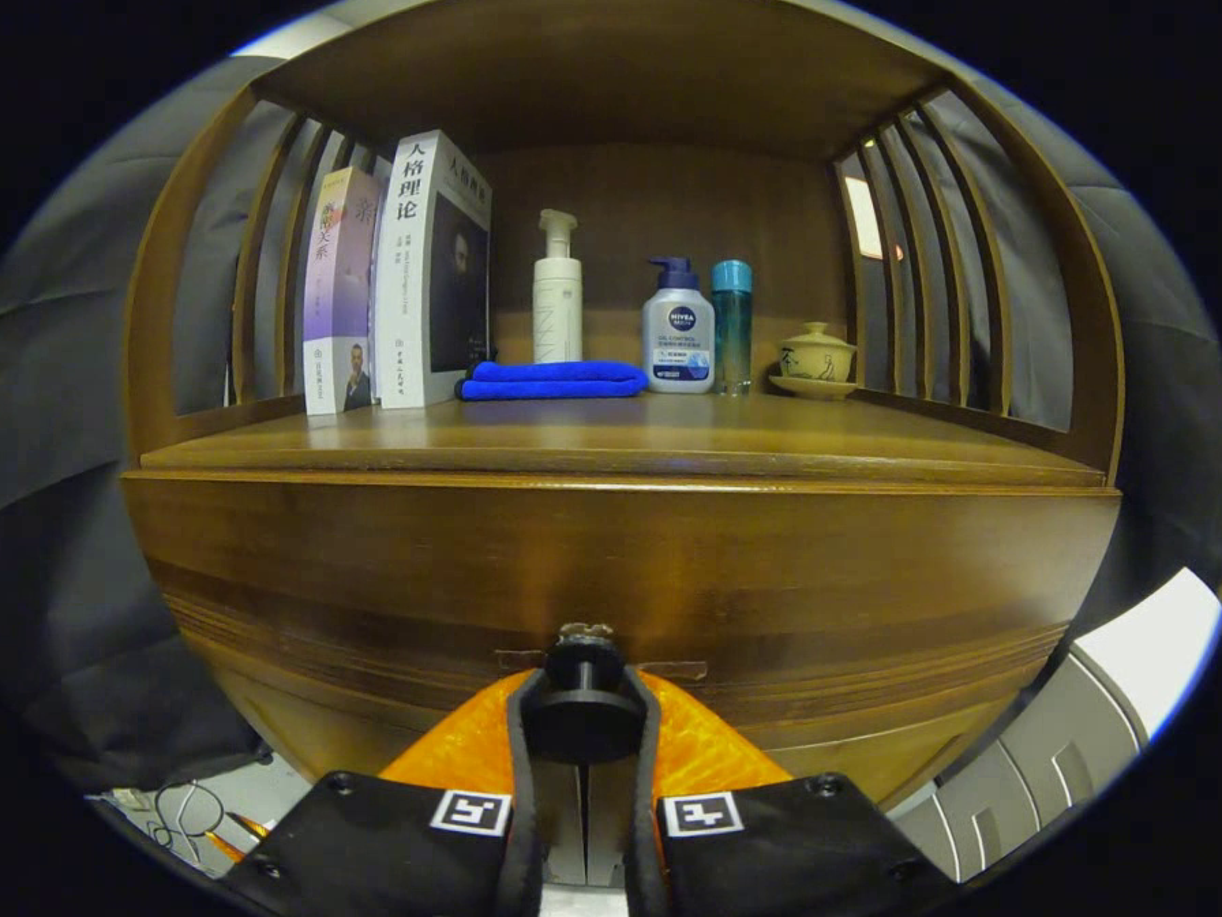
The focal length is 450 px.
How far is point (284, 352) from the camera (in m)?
0.278
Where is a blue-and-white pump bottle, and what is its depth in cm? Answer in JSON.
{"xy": [678, 333], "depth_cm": 33.9}
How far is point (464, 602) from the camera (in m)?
0.150
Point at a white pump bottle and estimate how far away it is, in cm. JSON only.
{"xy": [557, 292], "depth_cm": 33.4}
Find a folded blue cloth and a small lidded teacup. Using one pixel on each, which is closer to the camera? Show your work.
Folded blue cloth: at (551, 381), depth ≈ 30.7 cm
Small lidded teacup: at (814, 360), depth ≈ 34.6 cm
Depths: 30.7 < 34.6
Closer: folded blue cloth
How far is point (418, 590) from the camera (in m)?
0.150
